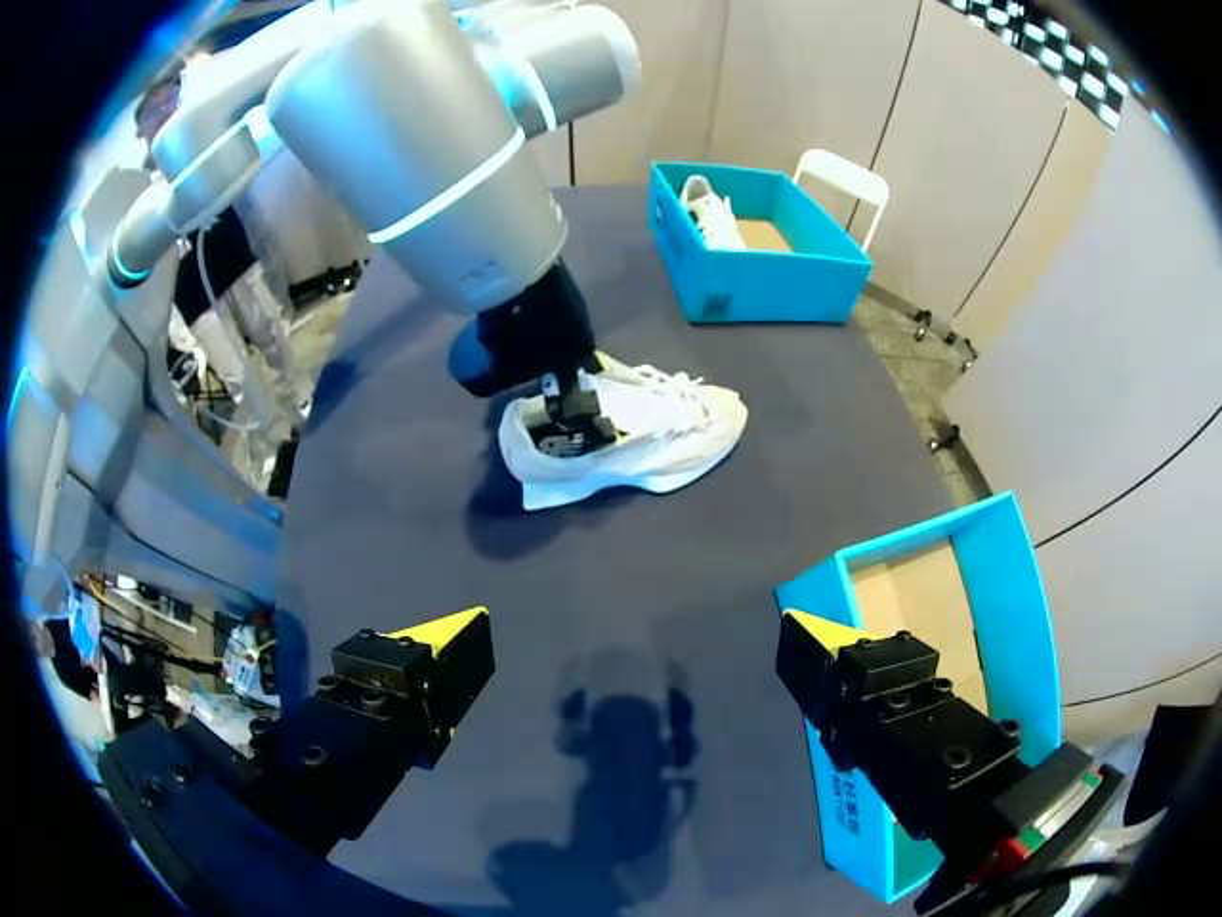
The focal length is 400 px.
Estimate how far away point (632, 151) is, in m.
1.436
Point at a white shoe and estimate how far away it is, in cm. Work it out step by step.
Location: (680, 425)
Edges: (614, 362), (630, 485)
Span in the image = √((630 − 614)² + (485 − 362)²) = 124 px
Physical span ≈ 13.2 cm
Distance from the camera = focal length × physical span / span in the image = 400 × 13.2 / 124 = 42.6 cm
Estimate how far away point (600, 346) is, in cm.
56.4
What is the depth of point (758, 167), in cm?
152.4
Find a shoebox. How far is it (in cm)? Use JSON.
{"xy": [951, 577], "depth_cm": 41.6}
